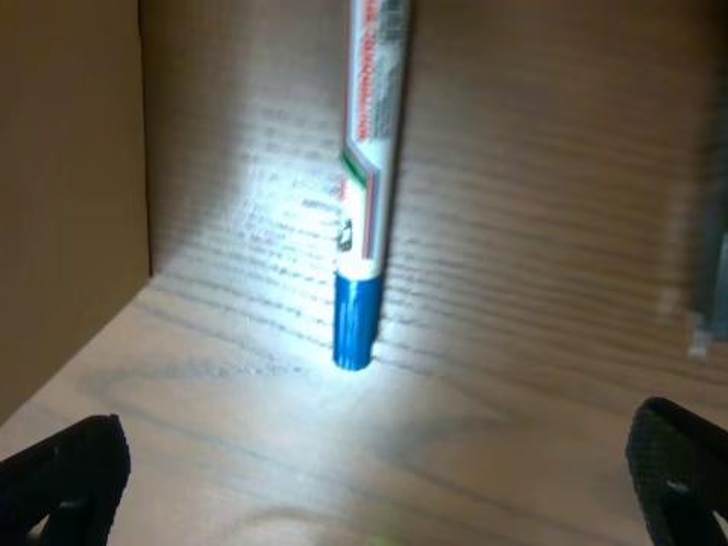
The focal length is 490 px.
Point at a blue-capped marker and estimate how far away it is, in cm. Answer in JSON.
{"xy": [357, 325], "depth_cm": 16.1}
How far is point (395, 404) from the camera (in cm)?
19.5
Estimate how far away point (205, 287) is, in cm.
18.4
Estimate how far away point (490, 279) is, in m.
0.160
